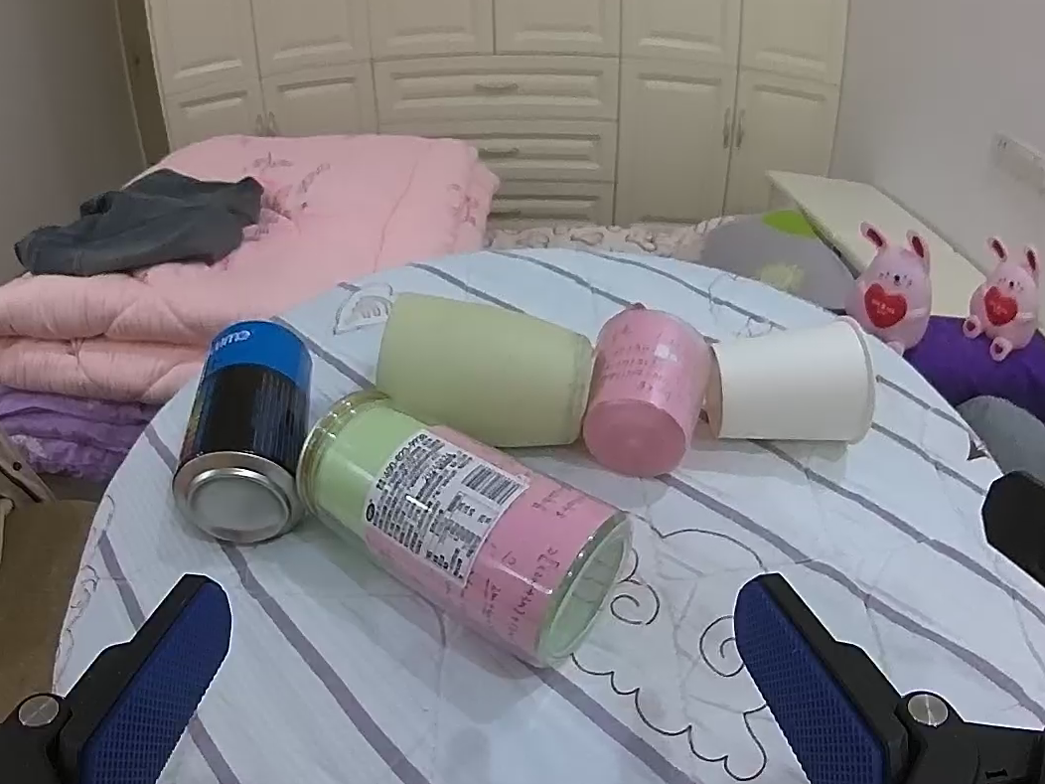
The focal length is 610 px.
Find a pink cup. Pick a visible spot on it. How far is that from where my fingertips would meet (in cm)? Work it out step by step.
Where the fingertips would meet: at (477, 562), depth ≈ 13.1 cm
Pink cup: at (642, 392), depth ≈ 28.7 cm
Forward = object depth - fingertip depth = 28.7 - 13.1 = 15.6 cm
Right of the fingertips ≈ 7.9 cm
Down from the fingertips ≈ -4.0 cm
Total distance = √(forward² + right² + down²) = √(15.6² + 7.9² + (-4.0)²) = 17.9 cm
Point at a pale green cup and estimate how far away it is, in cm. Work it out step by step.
Location: (483, 372)
Edges: (379, 350), (588, 396)
Size in pixels = √((588 - 379)² + (396 - 350)²) = 214 px
True size ≈ 10.7 cm
Distance = focal length · true size / size in pixels = 610 · 10.7 / 214 = 30.5 cm
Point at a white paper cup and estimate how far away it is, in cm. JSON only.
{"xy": [791, 382], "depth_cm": 29.5}
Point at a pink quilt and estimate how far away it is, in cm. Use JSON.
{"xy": [234, 287], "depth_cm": 85.8}
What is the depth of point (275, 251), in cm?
94.7
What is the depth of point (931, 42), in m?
1.107
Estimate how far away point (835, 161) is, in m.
1.769
